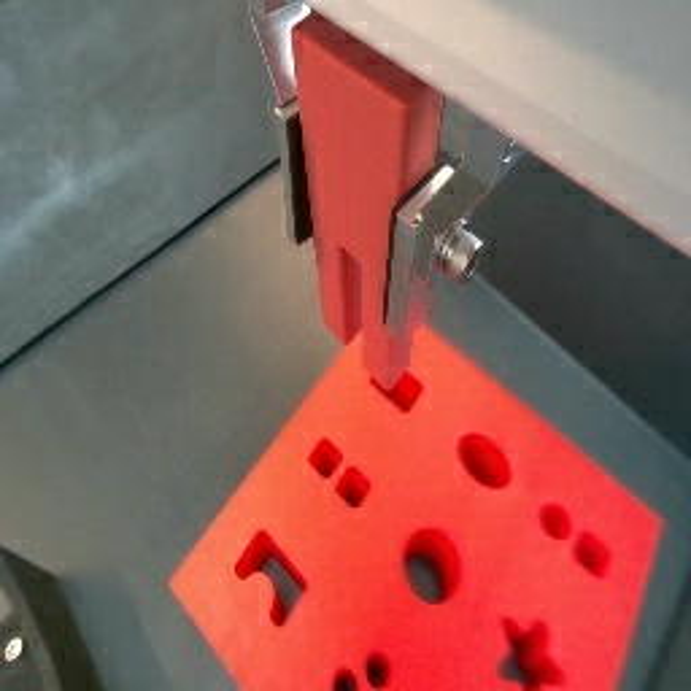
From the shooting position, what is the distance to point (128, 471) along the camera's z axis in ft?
1.131

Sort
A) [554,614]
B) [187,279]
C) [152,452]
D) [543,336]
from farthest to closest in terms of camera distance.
[187,279]
[543,336]
[152,452]
[554,614]

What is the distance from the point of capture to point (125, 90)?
0.427m

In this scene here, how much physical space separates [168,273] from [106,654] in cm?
26.2

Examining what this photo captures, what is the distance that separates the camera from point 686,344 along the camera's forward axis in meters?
0.317

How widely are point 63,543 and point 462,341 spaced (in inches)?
14.11

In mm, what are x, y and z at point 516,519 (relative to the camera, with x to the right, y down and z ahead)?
(119, 87, 279)

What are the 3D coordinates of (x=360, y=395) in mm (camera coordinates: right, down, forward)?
(17, 28, 319)

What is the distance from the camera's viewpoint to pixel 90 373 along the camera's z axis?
0.384 m

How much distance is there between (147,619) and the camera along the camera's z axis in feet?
0.976

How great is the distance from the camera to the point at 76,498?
335 mm

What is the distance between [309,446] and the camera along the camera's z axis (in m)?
0.301

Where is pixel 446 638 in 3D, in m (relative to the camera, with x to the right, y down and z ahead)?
(0.065, 0.131, 0.249)

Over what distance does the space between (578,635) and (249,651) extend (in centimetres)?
19.6

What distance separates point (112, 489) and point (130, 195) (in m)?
0.226

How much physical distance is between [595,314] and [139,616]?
40.3cm

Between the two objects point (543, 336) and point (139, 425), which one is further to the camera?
point (543, 336)

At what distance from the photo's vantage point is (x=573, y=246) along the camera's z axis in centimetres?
34.8

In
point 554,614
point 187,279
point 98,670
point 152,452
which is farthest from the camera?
point 187,279

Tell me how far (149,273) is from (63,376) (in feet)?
0.358

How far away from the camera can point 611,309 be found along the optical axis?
1.138 feet

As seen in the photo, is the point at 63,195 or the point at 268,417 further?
the point at 63,195

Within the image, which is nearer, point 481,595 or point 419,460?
point 481,595
